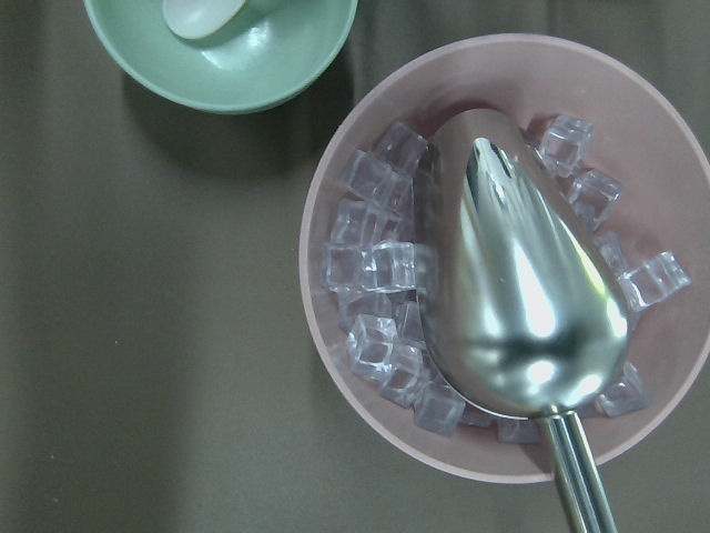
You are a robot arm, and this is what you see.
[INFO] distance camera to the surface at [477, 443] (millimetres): 253
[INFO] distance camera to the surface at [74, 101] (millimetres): 301
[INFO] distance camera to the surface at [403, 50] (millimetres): 323
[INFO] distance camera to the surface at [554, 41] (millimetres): 231
